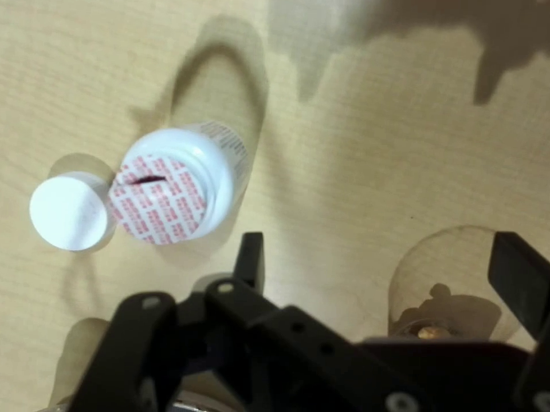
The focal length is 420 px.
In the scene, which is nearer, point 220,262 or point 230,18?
point 230,18

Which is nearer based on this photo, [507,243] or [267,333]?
[267,333]

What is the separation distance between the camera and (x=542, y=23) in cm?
21.6

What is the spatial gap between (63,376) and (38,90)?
0.188m

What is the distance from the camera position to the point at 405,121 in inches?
9.22

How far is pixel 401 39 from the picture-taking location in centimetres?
22.4

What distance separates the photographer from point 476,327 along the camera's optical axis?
0.263 metres

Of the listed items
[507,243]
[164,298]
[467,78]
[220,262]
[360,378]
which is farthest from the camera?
[220,262]

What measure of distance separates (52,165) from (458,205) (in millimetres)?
241

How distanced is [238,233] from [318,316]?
0.245 ft

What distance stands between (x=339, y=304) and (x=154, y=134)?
0.156 meters

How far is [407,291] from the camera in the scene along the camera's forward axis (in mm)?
261

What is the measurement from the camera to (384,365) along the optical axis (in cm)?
7.6

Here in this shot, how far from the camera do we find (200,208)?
0.169 metres

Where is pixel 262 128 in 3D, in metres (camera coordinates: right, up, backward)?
(-0.007, 0.045, -0.242)

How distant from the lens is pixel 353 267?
0.259 m

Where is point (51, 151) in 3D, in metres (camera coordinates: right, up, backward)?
(-0.130, 0.032, -0.254)

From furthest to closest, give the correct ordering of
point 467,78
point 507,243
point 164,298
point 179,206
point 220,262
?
point 220,262 > point 467,78 > point 179,206 > point 507,243 > point 164,298

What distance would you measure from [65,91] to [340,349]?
22.7 cm

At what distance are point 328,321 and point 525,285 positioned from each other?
15.4cm

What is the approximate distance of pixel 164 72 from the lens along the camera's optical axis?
9.36 inches

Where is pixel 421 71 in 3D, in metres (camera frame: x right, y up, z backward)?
(0.081, 0.074, -0.227)

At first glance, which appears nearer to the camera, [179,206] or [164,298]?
[164,298]
